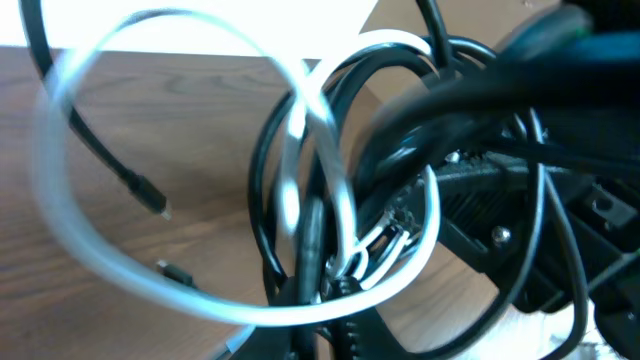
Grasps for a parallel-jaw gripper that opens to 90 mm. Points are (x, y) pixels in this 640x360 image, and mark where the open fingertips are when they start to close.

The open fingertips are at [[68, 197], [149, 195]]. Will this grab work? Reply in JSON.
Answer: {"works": false, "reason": "finger_hits_object"}

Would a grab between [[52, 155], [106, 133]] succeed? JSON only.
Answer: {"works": false, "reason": "off_balance"}

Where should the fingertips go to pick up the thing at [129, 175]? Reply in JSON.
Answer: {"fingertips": [[105, 183], [136, 170]]}

